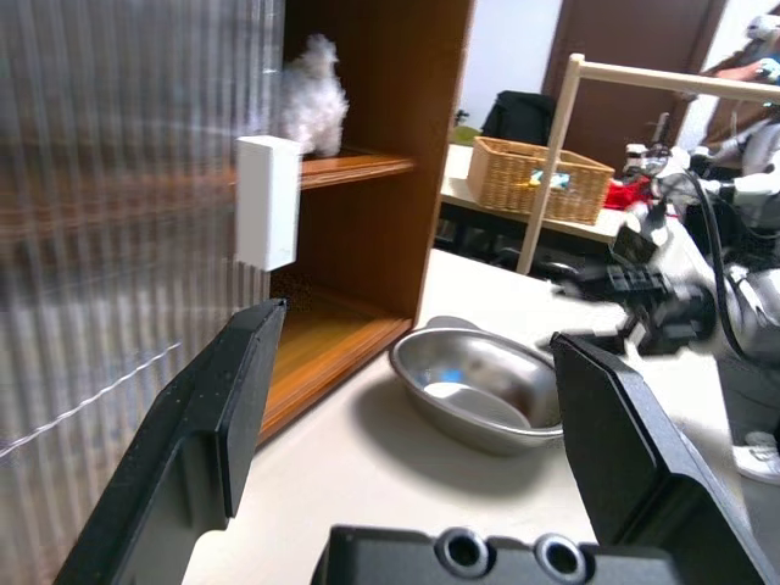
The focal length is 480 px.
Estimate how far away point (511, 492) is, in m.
0.32
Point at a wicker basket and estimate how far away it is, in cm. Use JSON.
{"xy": [502, 170], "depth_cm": 111.7}
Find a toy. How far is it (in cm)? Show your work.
Position in the image: (315, 104)
Edge pixels: (315, 34), (315, 151)
Apparent size = 151 - 34 = 117 px
Actual size ≈ 7.4 cm
Distance from the camera = focal length · actual size / apparent size = 480 · 7.4 / 117 = 30.4 cm
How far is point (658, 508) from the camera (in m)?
0.07
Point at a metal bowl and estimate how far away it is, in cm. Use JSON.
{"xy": [485, 389], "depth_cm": 42.1}
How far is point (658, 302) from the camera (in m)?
0.36
